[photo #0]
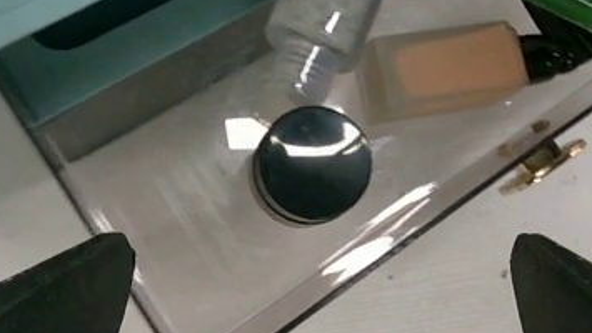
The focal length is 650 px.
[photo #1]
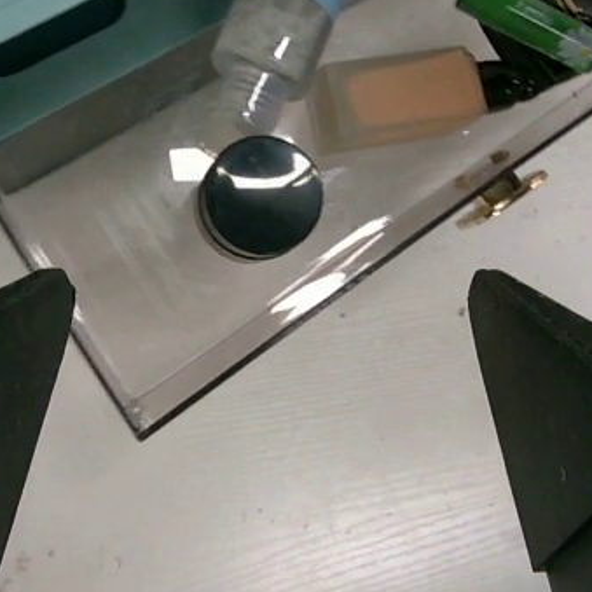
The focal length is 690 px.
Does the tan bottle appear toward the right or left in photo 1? right
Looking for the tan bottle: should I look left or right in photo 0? right
